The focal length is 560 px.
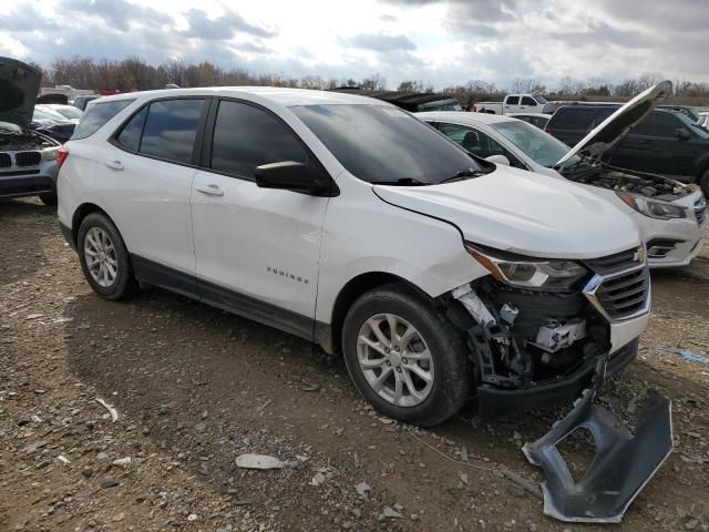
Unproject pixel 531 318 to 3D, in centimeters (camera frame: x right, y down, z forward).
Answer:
(89, 26, 280)

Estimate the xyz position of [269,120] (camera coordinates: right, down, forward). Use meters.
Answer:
(-0.56, -0.96, 3.65)

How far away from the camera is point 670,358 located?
4.10 m

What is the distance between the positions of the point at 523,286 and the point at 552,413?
1.04 meters

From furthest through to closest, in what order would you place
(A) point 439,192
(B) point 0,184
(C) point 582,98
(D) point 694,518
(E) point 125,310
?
(C) point 582,98, (B) point 0,184, (E) point 125,310, (A) point 439,192, (D) point 694,518

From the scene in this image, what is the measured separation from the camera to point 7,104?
9148mm

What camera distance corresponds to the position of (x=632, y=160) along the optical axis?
11.5 m

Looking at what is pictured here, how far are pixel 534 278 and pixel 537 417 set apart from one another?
3.36ft

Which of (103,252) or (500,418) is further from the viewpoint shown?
(103,252)

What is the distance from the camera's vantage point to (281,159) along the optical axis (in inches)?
139

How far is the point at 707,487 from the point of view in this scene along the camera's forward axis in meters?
2.77

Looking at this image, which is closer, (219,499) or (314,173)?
(219,499)

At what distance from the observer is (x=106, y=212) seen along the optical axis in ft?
15.0

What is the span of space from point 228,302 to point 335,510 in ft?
5.77

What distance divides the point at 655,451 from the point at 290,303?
2168 mm

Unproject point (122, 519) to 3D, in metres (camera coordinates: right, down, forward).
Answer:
(-1.04, 1.14, 2.51)

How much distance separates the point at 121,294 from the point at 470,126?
427 centimetres

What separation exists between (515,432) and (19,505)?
2.55 meters

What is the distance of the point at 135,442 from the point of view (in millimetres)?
3039

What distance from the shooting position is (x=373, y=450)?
2.97 m

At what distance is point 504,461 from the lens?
9.59ft

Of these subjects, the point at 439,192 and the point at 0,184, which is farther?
the point at 0,184

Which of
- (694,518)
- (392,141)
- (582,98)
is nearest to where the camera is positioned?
(694,518)
